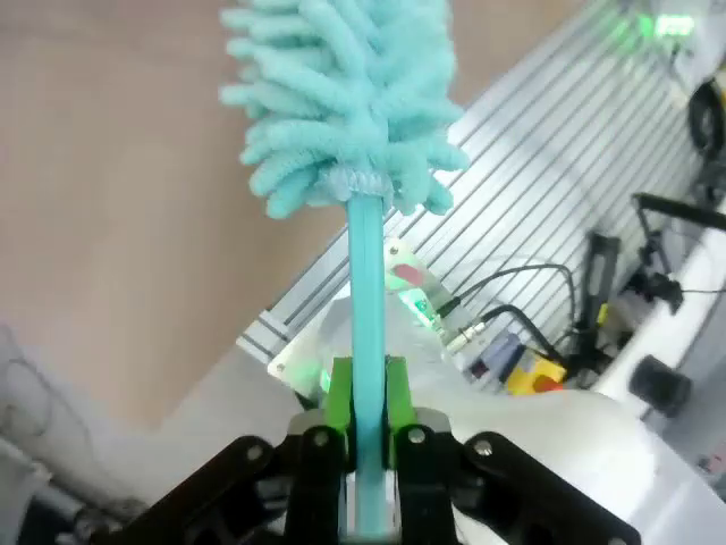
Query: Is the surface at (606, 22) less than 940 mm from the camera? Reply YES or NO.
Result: YES
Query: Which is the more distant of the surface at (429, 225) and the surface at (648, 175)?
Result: surface at (648, 175)
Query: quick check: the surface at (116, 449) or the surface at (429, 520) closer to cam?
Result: surface at (429, 520)
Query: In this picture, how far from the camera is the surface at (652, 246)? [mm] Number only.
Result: 553
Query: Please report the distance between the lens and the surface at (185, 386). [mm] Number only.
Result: 352
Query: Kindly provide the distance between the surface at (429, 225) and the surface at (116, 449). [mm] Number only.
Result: 1173
